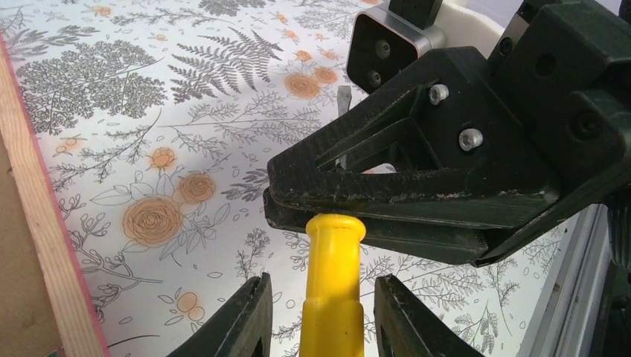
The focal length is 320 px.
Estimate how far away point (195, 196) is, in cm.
25.2
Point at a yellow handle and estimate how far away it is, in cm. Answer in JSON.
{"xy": [332, 331], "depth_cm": 8.3}
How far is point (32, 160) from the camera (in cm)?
21.1
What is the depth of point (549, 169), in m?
0.088
